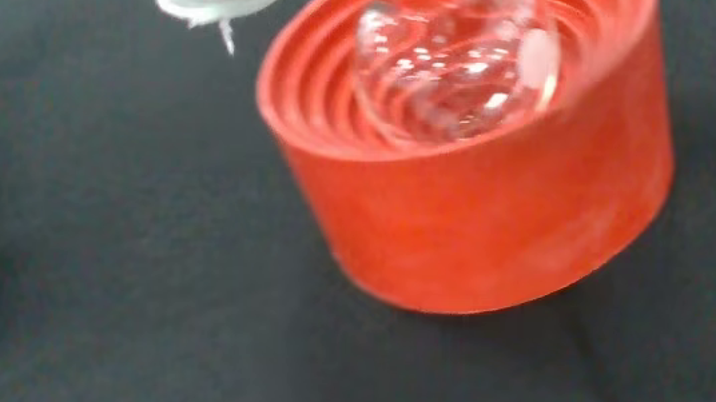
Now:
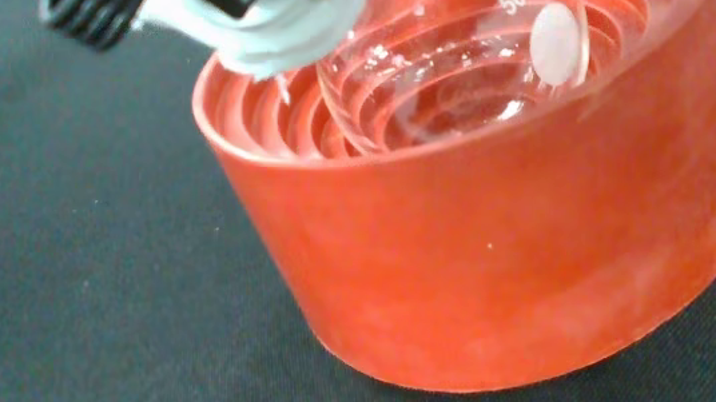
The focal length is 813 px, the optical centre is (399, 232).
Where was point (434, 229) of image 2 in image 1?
[454, 201]
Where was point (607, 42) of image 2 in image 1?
[571, 46]
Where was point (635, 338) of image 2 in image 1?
[593, 268]
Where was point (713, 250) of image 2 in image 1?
[647, 204]
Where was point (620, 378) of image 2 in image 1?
[582, 299]
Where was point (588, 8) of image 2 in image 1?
[557, 20]
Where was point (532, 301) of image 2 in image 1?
[520, 247]
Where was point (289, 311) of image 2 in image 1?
[324, 259]
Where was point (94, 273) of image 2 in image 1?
[150, 232]
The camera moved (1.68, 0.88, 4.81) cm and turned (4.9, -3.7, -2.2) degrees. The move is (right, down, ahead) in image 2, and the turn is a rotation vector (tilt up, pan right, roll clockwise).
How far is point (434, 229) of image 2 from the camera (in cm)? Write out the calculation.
In image 1: (454, 201)
Lens distortion: small
With the camera's turn undone = (454, 201) rotated by (-4.9, 3.7, 2.2) degrees = (507, 274)
Disparity in x = 507 - 434 = 73 px
Pixels from centre = 507 - 399 = 108 px
Depth = (focal length × move right - pixels from centre × move ahead) / disparity = (813 × 1.68 - 108 × 4.81) / 73 = (1365.84 - 519.48) / 73 = 846.36 / 73 = 11.6 cm
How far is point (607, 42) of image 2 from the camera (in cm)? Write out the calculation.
In image 1: (571, 46)
Lens distortion: small
With the camera's turn undone = (571, 46) rotated by (-4.9, 3.7, 2.2) degrees = (629, 123)
Disparity in y = 123 - 42 = 81 px
Pixels from centre = 123 - 232 = -109 px
Depth = (focal length × move down - pixels from centre × move ahead) / disparity = (813 × 0.88 - (-109) × 4.81) / 81 = (715.44 - (-524.29)) / 81 = 1239.73 / 81 = 15.3 cm
